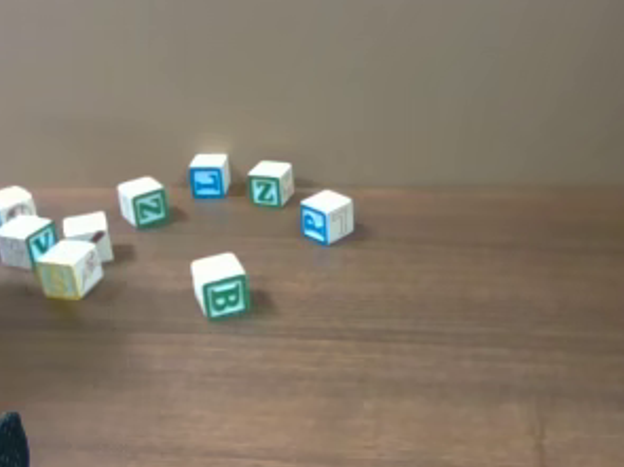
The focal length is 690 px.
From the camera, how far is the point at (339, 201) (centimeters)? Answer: Roughly 53.4 centimeters.
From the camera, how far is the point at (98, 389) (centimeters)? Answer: Roughly 40.1 centimeters.
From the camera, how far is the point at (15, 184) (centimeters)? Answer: Roughly 68.3 centimeters.
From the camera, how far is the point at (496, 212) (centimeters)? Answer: Roughly 57.1 centimeters.
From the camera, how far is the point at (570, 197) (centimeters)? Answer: Roughly 58.8 centimeters.
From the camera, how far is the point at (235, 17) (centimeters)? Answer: Roughly 57.9 centimeters.
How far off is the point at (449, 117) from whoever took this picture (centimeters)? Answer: Around 59.6 centimeters.
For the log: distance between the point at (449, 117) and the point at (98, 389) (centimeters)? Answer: About 36.5 centimeters.
